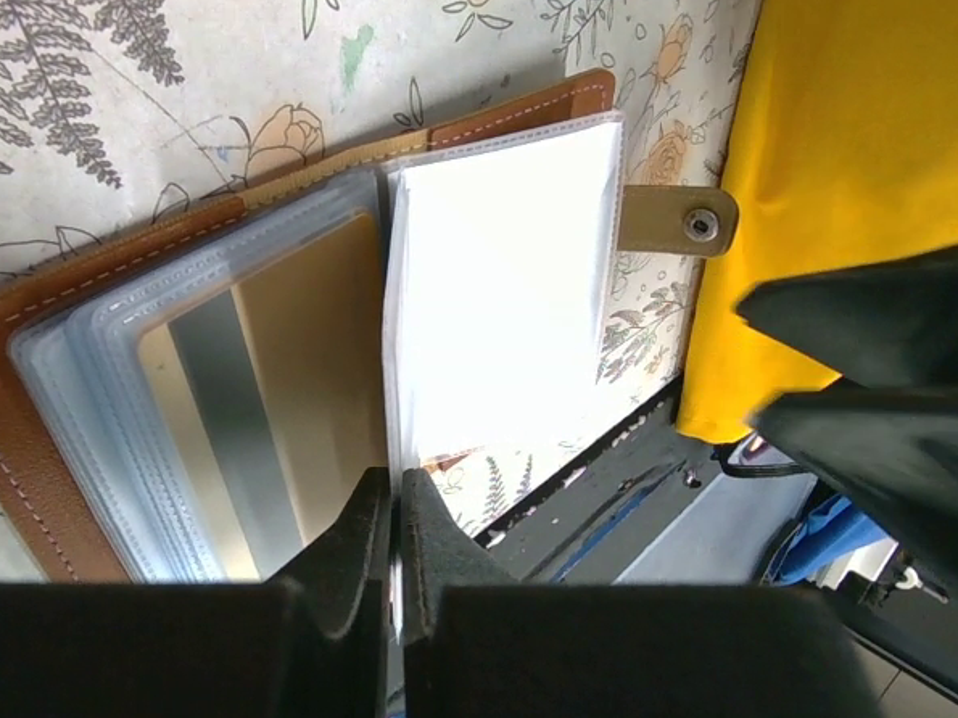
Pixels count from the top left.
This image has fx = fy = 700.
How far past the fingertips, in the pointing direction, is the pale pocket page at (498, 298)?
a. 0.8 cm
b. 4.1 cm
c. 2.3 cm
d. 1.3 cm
b
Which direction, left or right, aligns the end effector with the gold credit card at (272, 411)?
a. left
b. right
a
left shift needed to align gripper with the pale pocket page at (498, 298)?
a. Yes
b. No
b
